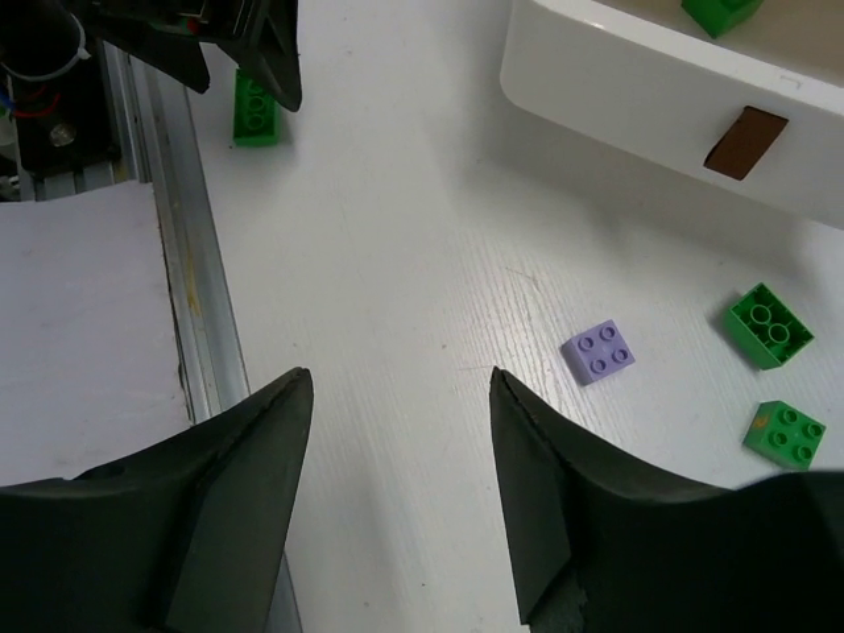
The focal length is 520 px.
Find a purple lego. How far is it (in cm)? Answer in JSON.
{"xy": [596, 352], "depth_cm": 33.1}
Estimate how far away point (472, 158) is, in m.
0.389
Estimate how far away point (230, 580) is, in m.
0.086
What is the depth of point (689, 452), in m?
0.333
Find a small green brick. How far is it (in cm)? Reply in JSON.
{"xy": [783, 435], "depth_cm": 31.5}
